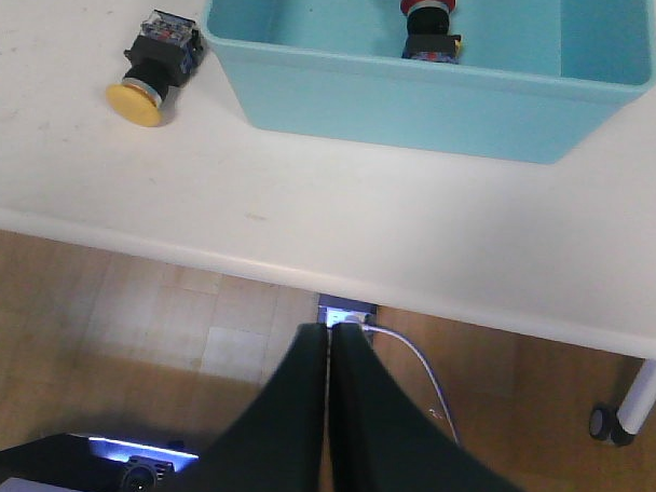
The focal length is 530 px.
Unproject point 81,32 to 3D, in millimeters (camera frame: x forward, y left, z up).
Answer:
(402, 187, 161)

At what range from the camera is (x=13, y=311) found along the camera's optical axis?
1.069 meters

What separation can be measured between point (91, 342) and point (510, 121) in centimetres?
97.3

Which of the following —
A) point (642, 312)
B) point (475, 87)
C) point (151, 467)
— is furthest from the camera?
point (151, 467)

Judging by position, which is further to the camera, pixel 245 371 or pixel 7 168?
pixel 245 371

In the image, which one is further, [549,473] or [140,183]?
[549,473]

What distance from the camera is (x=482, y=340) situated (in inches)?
42.81

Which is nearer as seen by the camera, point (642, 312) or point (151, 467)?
point (642, 312)

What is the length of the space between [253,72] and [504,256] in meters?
0.195

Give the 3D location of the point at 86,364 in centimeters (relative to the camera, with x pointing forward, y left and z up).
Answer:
(104.2, 46.7, -22.8)

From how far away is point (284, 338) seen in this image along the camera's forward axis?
106.4 centimetres

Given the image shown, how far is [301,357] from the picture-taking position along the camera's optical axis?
9.6 centimetres

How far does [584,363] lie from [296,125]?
94.7cm

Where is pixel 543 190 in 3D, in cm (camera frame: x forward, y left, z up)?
(36.2, -14.6, 3.8)

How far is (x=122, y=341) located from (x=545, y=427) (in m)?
0.838

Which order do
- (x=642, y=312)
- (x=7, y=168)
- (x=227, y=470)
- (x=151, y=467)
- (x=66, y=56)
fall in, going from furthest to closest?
1. (x=151, y=467)
2. (x=66, y=56)
3. (x=7, y=168)
4. (x=642, y=312)
5. (x=227, y=470)

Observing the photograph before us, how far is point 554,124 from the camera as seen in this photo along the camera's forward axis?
0.311 m

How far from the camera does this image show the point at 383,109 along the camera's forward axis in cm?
32.2

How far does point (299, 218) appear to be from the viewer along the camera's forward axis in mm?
357

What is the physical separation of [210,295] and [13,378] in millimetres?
398

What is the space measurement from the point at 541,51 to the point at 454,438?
82.2cm

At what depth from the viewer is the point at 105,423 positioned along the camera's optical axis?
3.319 feet

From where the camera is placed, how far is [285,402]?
81mm
